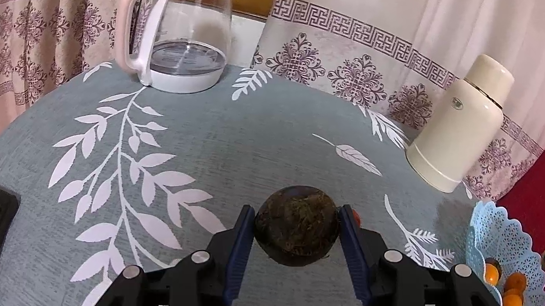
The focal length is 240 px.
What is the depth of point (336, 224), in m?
0.114
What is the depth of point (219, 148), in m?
0.253
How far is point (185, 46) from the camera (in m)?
0.303
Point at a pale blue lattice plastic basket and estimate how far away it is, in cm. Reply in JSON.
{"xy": [495, 226], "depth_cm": 27.2}
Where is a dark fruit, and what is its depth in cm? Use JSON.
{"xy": [296, 224], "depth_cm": 10.7}
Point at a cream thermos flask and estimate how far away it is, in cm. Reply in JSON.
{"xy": [467, 117], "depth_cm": 31.0}
